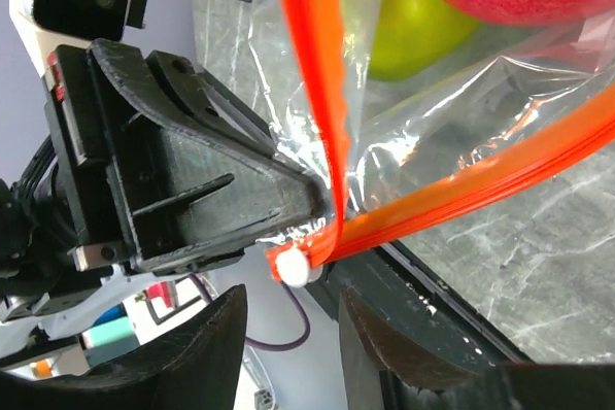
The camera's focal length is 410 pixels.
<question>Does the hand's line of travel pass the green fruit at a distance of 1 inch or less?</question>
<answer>no</answer>
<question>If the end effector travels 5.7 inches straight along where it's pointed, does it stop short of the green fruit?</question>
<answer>no</answer>
